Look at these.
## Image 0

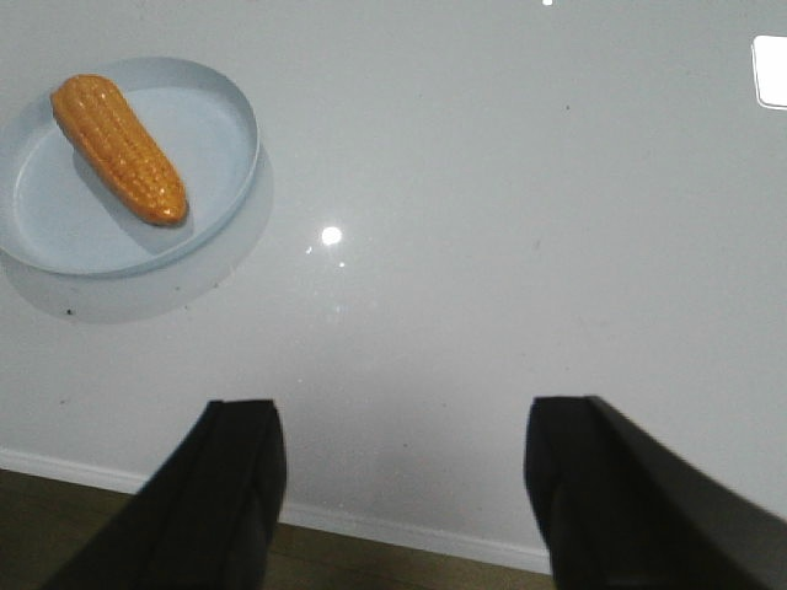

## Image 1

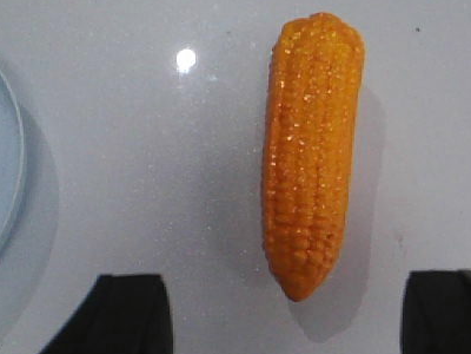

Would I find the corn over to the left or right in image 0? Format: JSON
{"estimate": "left"}
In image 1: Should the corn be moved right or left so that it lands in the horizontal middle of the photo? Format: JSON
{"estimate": "left"}
